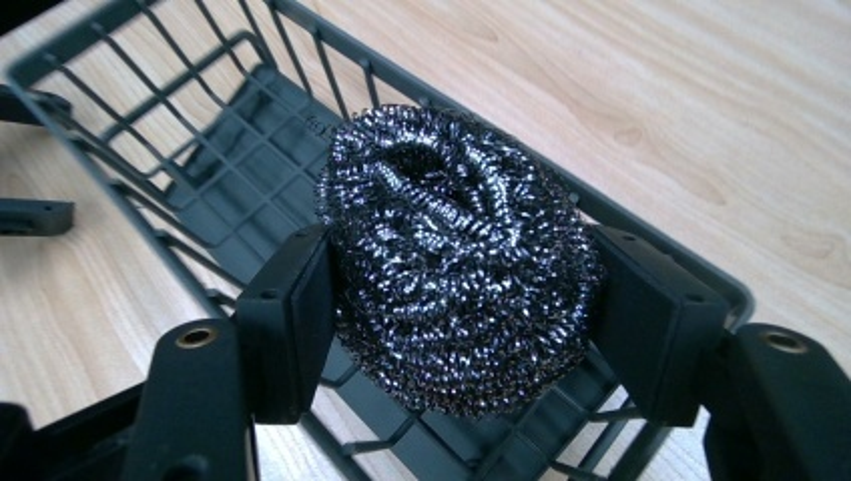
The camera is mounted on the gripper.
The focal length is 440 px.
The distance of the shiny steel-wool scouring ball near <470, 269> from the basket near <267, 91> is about 0.187 m.
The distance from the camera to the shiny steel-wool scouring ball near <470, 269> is 0.075 m.
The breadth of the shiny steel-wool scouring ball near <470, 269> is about 0.048 m.
